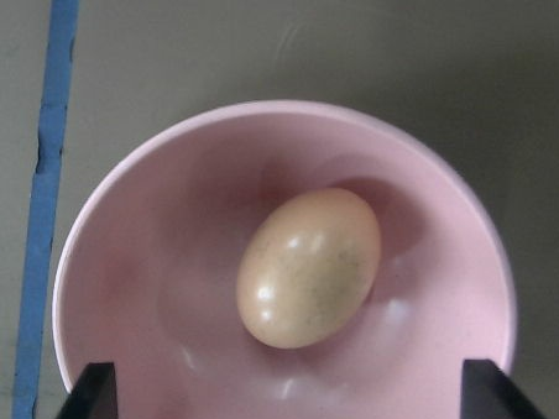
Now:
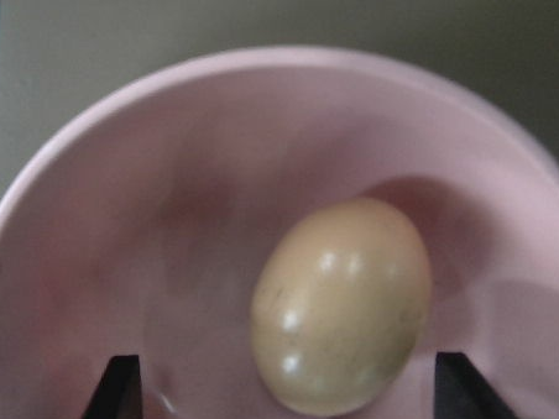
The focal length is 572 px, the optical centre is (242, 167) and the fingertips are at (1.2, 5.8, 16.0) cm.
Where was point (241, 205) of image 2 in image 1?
[239, 204]
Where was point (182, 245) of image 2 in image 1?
[197, 238]
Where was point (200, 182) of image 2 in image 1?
[214, 191]
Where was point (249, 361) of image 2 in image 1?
[235, 310]
